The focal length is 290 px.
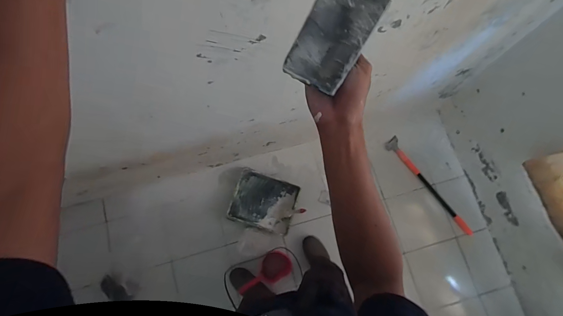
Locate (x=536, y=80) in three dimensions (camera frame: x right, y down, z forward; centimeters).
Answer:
(97.5, -29.6, 109.1)

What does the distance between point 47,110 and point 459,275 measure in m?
2.227

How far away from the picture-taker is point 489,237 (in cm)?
153.3

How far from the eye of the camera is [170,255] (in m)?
1.488

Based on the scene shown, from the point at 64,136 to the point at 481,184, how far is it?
177.9 centimetres

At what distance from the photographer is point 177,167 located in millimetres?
1573

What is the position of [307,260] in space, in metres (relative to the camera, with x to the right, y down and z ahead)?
(0.135, 0.529, 1.470)

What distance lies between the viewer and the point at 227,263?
4.832 ft

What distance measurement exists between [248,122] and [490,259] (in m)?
1.466

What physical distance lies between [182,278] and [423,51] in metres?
1.464

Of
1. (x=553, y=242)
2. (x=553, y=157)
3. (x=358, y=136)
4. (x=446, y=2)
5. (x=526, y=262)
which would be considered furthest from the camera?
(x=526, y=262)

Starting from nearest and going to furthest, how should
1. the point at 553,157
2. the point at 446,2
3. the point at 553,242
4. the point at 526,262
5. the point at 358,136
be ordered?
the point at 358,136, the point at 446,2, the point at 553,157, the point at 553,242, the point at 526,262

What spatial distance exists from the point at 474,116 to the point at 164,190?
65.48 inches

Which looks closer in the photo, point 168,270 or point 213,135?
point 213,135

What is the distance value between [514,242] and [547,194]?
0.423 meters

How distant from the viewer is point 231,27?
61.2 centimetres

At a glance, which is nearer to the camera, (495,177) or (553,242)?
(553,242)

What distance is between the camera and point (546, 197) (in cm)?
113.9

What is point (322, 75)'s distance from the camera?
32.8cm

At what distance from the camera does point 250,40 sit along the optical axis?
665 mm

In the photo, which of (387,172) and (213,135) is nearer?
(213,135)

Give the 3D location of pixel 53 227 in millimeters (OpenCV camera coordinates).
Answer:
(-213, 65, 267)

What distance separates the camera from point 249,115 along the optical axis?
110.7cm
